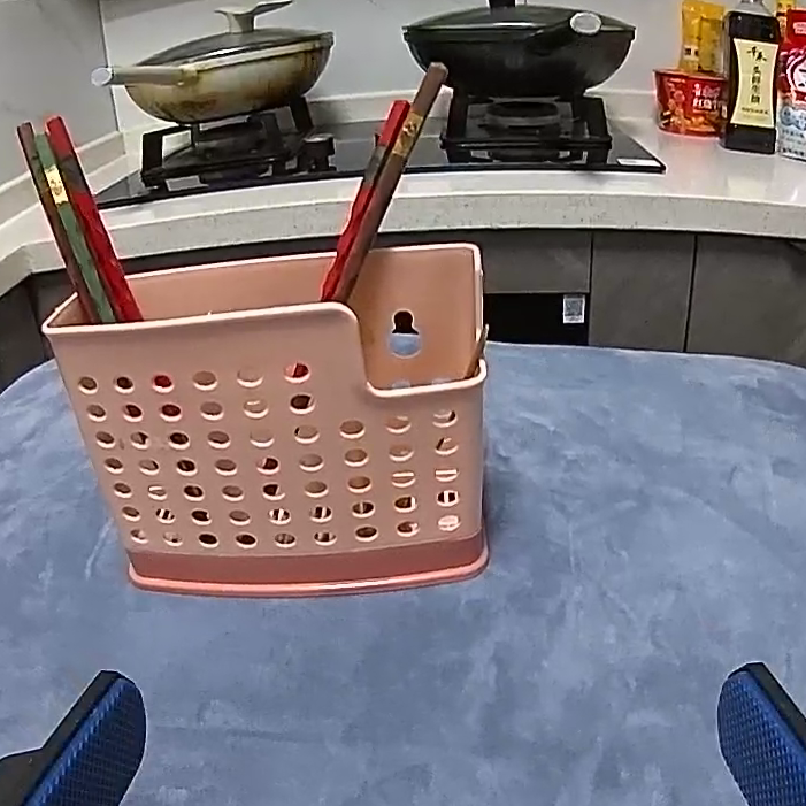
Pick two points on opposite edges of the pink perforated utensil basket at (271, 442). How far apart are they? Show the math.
True size: about 16.0 cm
Edges: (258, 260), (286, 595)
Size in pixels = sqrt((286 - 258)^2 + (595 - 260)^2) = 336 px
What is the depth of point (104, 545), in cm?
37.5
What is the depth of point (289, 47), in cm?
82.1
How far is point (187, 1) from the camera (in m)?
1.041
